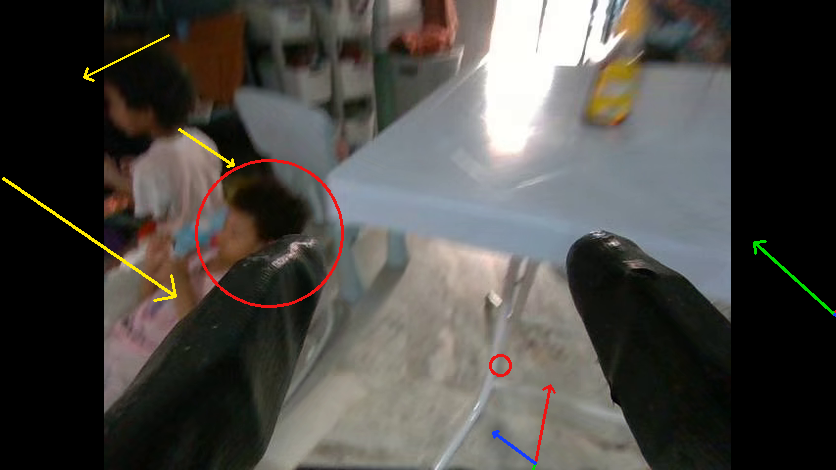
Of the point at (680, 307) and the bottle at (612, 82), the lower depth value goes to the point at (680, 307).
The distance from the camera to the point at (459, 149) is 0.47 metres.
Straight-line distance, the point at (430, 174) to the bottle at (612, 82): 0.30 metres.
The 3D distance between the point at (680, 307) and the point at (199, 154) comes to 1.23 metres.
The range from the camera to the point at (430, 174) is 0.42 metres.
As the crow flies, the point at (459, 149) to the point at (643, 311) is 0.42 metres.
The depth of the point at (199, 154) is 1.09 metres.
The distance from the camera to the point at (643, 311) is 0.07 metres.
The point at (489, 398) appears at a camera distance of 0.98 metres.
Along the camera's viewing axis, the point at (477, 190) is 0.39 metres out.
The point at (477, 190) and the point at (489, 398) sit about 0.75 metres from each other.
